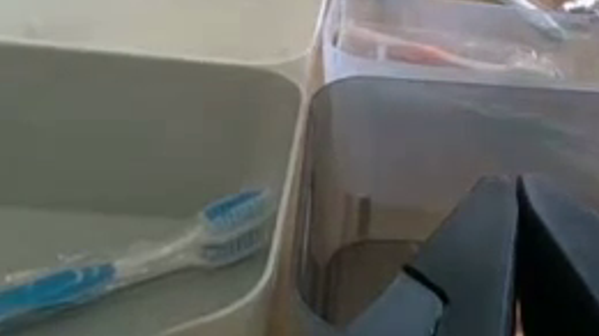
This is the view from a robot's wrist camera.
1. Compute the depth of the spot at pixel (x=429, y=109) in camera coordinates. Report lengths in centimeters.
31.3 centimeters.
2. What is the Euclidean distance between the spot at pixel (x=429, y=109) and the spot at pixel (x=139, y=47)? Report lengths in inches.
8.2 inches.
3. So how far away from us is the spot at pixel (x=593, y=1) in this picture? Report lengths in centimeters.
57.0 centimeters.
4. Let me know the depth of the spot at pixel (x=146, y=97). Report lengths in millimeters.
322 millimeters.
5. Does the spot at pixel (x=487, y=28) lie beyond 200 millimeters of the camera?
Yes.
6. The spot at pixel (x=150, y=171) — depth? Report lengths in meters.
0.339 meters.
